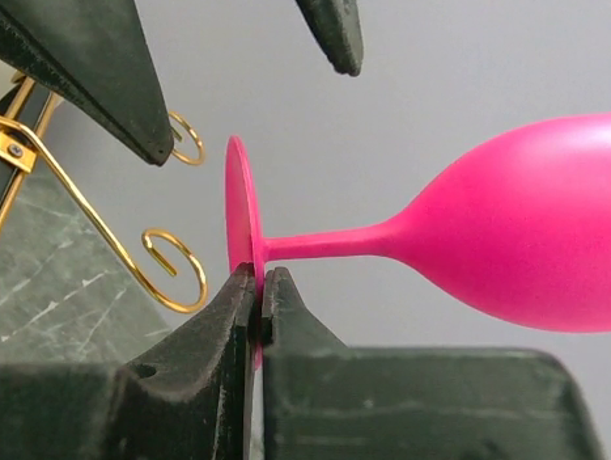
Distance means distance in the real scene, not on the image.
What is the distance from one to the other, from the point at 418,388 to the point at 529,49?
2.156 feet

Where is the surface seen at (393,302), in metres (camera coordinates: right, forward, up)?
(0.117, 0.702, -0.097)

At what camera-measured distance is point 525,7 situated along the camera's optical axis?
58.9 centimetres

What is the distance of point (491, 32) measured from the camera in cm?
60.1

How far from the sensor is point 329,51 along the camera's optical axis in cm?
12.0

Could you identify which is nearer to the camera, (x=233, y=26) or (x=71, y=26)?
(x=71, y=26)

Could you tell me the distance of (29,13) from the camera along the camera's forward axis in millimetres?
123

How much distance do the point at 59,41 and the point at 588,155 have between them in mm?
162

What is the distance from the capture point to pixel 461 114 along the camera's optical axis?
0.630 m

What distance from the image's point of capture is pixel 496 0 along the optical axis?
0.592m

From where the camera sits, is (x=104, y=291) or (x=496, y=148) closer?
(x=496, y=148)

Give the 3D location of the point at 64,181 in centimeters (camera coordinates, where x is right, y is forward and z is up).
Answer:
(-12.0, 25.0, 2.4)

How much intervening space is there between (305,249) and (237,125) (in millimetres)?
531

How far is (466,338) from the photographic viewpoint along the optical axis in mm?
698

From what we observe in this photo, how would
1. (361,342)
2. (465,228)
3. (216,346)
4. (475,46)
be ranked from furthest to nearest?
(361,342) > (475,46) > (465,228) > (216,346)

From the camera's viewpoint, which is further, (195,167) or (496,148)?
(195,167)

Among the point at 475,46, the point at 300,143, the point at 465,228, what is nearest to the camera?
the point at 465,228

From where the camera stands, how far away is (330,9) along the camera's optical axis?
113 millimetres

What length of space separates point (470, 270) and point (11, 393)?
158 mm

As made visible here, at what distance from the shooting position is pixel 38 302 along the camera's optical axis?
57.1 centimetres

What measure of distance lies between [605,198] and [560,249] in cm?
2.1

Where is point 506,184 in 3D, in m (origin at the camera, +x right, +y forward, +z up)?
(0.065, 0.167, 0.015)
